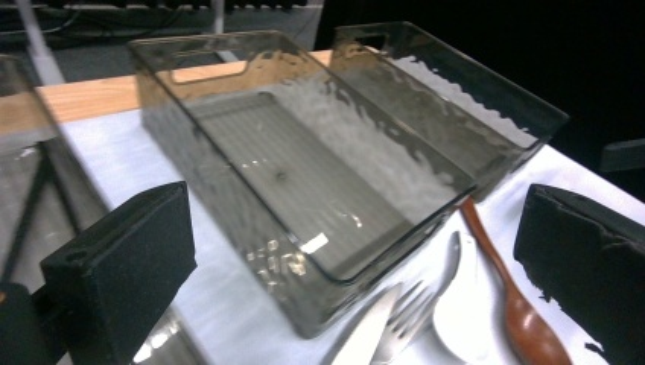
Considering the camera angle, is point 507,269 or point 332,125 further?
point 332,125

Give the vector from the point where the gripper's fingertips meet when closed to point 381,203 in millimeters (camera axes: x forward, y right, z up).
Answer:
(201, 46, -11)

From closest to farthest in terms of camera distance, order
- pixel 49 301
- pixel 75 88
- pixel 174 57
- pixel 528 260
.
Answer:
pixel 49 301 → pixel 528 260 → pixel 174 57 → pixel 75 88

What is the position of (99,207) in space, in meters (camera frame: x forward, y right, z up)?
(0.167, -0.113, -0.012)

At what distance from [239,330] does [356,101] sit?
0.701 ft

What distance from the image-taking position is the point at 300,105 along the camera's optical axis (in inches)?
14.52

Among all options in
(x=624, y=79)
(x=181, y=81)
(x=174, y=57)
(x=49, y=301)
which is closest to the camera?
(x=49, y=301)

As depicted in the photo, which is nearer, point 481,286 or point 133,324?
point 133,324

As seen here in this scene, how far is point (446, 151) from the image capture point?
35.3cm

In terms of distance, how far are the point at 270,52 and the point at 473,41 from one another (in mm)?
937

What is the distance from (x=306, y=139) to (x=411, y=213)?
13.5 cm

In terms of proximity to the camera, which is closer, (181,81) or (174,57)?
(174,57)

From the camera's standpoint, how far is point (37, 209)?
0.224 metres

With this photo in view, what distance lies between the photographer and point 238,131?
1.105ft

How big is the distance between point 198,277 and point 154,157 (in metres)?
0.125

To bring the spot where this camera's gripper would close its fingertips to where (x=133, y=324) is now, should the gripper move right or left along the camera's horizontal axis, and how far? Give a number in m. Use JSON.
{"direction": "left", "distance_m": 0.046}

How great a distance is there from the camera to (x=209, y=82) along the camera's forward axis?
341 mm

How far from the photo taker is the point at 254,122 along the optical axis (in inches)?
13.93

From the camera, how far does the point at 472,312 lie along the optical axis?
24.7 centimetres

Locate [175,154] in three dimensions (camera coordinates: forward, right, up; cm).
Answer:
(27.1, -12.1, 2.4)

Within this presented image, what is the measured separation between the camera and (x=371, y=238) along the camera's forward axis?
282 mm

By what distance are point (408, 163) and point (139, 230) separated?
250 mm

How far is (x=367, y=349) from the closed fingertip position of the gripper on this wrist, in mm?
135

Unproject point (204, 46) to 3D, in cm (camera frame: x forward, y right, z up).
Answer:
(30.8, -11.0, 12.8)

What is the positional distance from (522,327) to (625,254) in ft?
0.734

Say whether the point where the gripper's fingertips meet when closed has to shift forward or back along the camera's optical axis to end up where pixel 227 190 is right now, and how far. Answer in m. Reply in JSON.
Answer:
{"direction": "forward", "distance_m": 0.102}

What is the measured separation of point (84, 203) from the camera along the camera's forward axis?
0.692 feet
